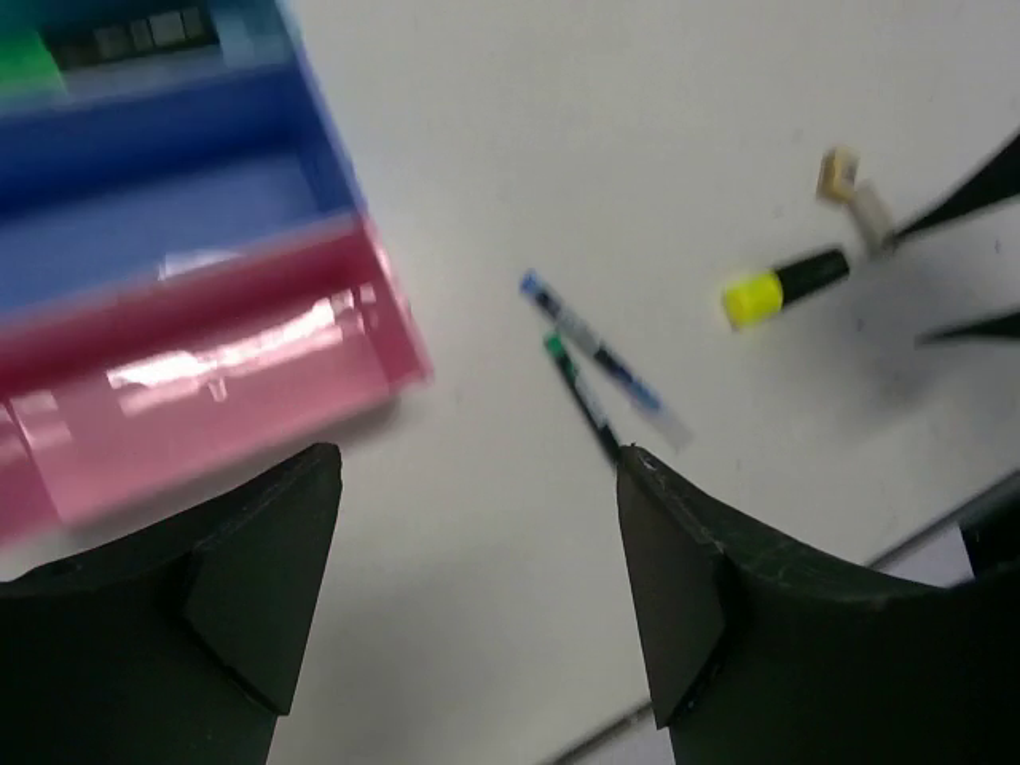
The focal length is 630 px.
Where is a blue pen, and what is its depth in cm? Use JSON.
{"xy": [568, 322], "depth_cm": 36.5}
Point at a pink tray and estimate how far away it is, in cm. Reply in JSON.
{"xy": [144, 389], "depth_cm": 28.9}
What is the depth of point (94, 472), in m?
0.28
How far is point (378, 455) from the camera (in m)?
0.32
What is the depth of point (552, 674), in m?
0.34
